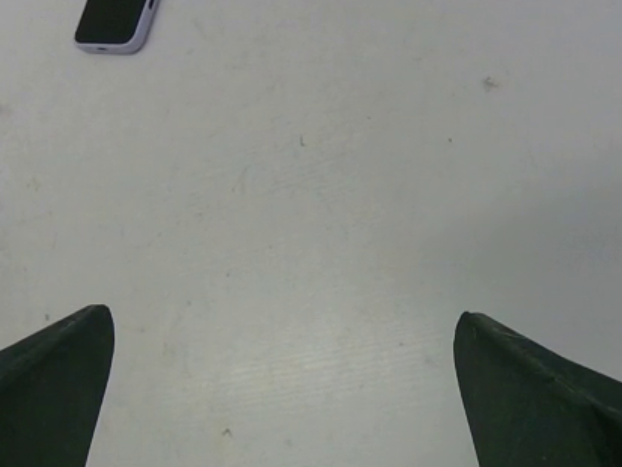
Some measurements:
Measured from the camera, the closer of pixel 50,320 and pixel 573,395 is pixel 573,395.
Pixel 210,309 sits 44 cm from the camera.
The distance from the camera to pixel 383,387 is 39 cm.
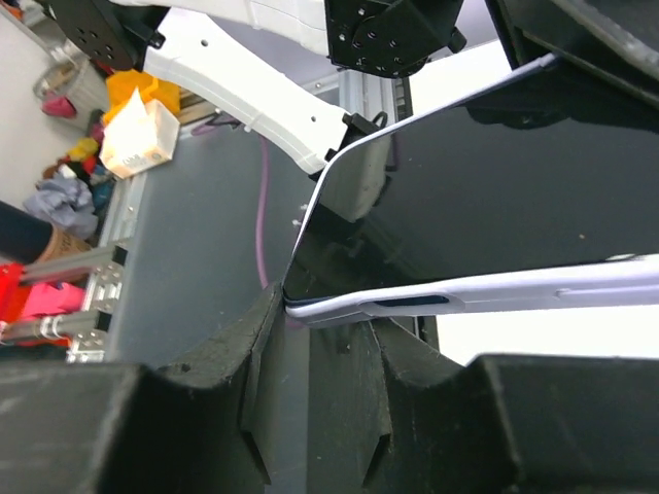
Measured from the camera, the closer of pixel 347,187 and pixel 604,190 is pixel 604,190.
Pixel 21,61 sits 224 cm from the camera.
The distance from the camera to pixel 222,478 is 6 cm.
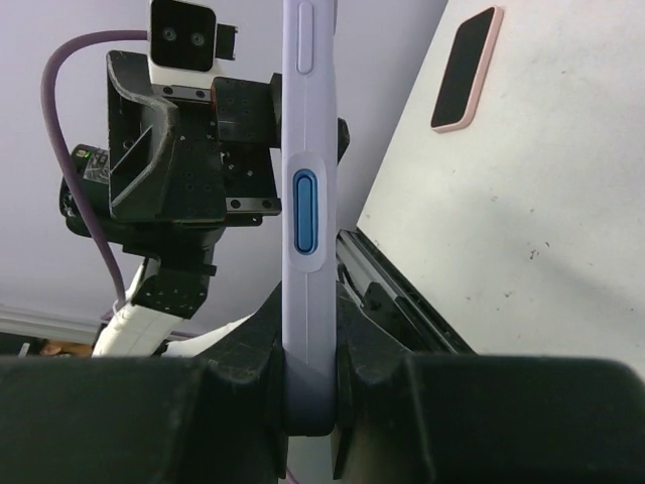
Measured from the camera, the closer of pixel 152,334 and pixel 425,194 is pixel 152,334.
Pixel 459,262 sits 44 cm from the camera.
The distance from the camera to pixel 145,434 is 3 cm.
